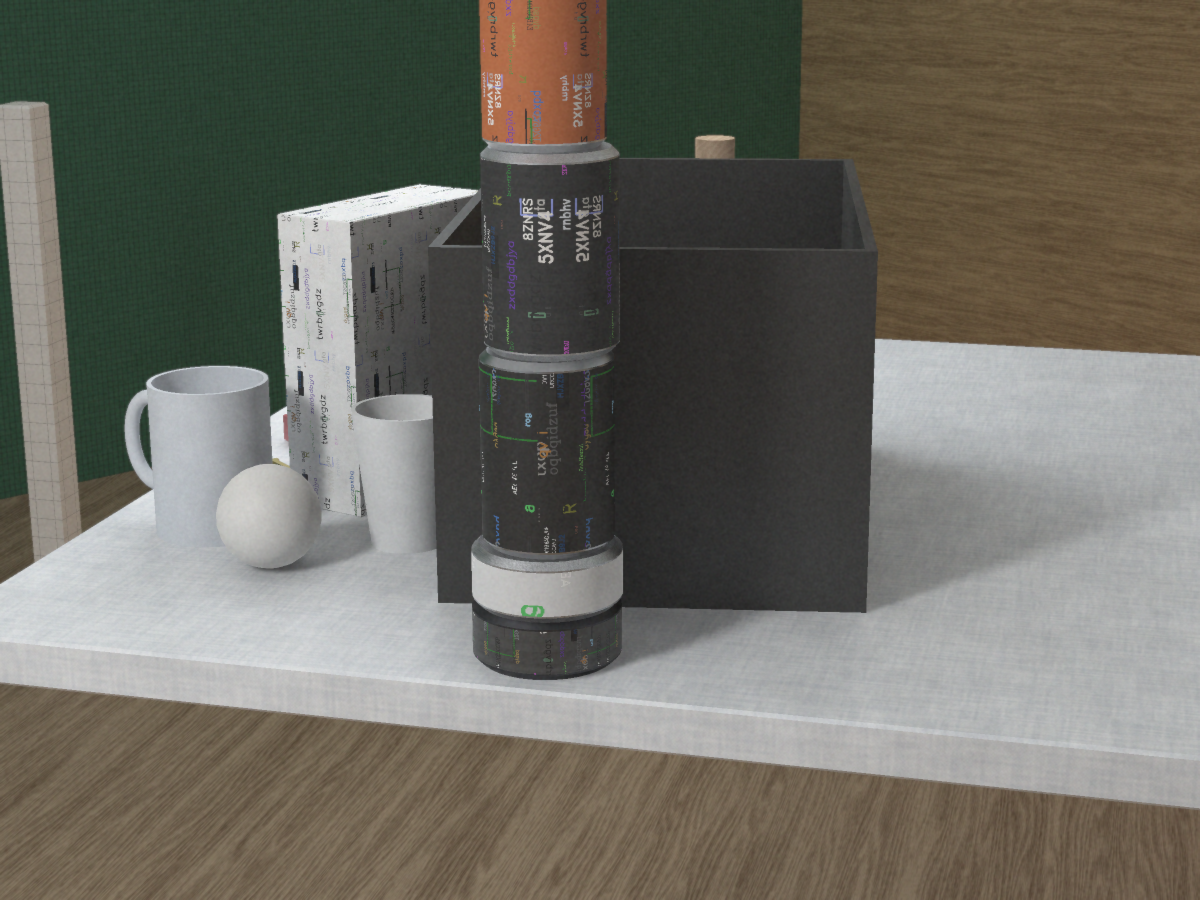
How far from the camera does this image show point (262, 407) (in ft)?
4.473

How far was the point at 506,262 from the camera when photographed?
1.080m

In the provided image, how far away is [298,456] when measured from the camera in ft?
4.726

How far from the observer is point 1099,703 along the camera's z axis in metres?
1.102

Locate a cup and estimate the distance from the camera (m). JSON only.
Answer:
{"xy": [397, 470], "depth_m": 1.324}

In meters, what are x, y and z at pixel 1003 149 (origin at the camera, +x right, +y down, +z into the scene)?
(0.982, -0.732, 5.007)

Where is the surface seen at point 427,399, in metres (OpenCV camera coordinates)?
(-0.115, -0.034, 1.373)

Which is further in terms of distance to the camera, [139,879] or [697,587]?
[139,879]

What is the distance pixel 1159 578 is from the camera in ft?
4.244

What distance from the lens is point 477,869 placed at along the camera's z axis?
2.608 m

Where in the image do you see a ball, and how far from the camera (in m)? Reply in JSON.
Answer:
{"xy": [268, 516], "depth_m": 1.283}

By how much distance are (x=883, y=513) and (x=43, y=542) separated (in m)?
2.052

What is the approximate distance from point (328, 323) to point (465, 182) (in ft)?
11.213

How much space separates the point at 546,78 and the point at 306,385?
0.434 m

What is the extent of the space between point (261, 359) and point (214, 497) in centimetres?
318.3

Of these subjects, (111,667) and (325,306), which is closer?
(111,667)

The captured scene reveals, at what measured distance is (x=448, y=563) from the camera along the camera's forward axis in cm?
125.0

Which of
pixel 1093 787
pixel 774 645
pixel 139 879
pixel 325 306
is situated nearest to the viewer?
pixel 1093 787

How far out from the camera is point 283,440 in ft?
5.292
